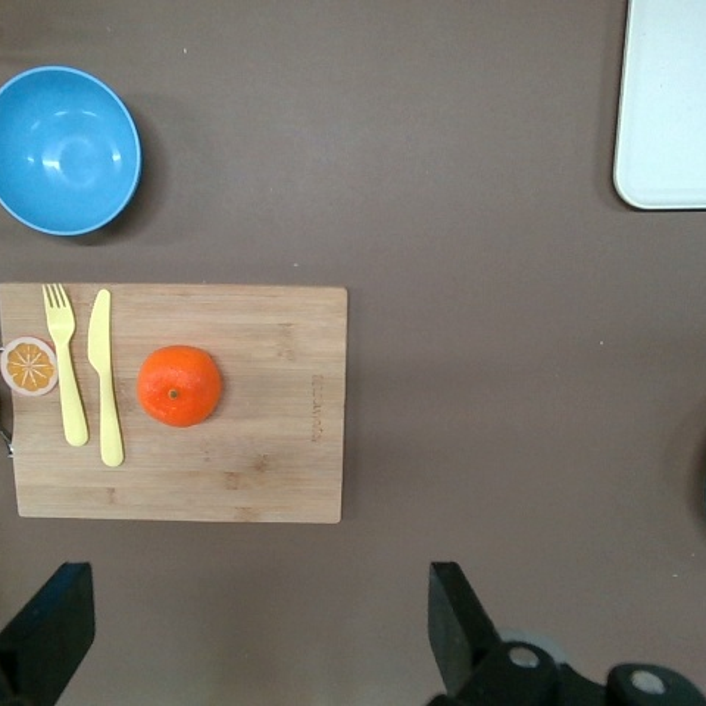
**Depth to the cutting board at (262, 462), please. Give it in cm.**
57.0 cm

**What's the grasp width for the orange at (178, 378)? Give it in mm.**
74 mm

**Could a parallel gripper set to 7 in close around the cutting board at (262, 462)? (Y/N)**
N

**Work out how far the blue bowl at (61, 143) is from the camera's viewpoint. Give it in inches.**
20.2 in

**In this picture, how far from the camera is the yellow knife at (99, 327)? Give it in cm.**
54.3 cm

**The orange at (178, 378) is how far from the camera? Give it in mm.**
497 mm

